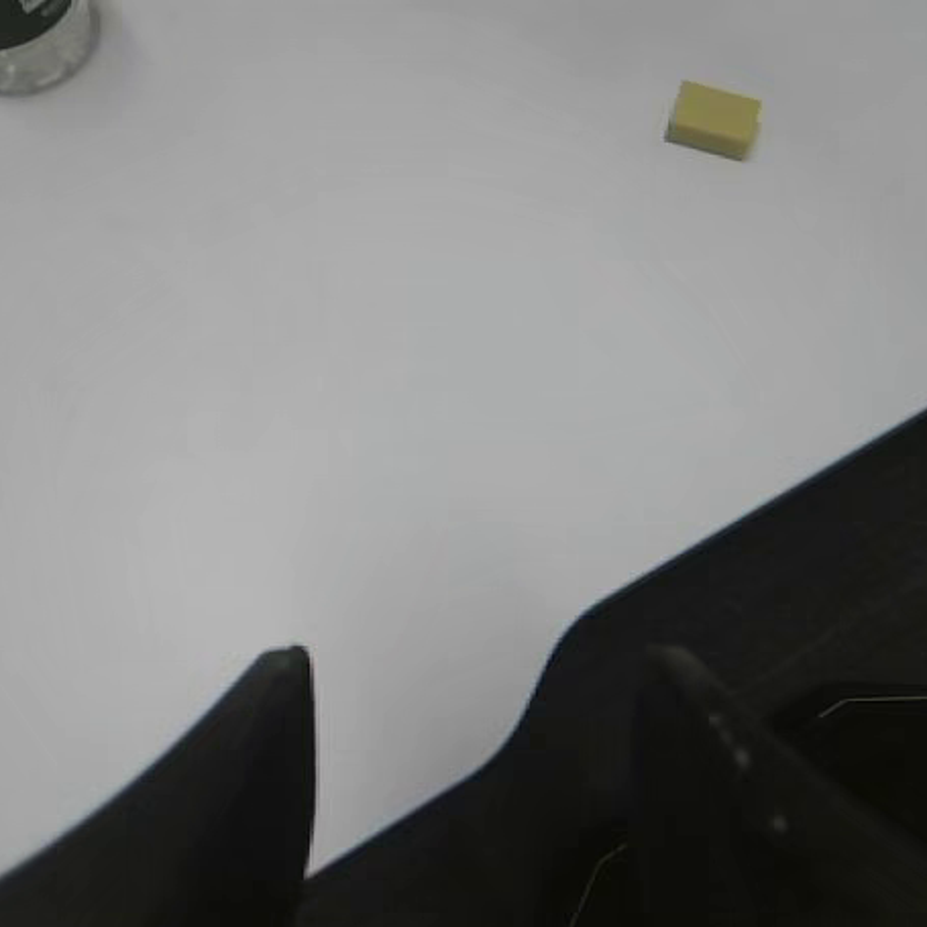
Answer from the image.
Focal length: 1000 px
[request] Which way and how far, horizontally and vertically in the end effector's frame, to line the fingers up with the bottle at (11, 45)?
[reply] 16.5 cm left / 7.9 cm up.
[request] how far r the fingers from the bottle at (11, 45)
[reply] Around 35.0 cm.
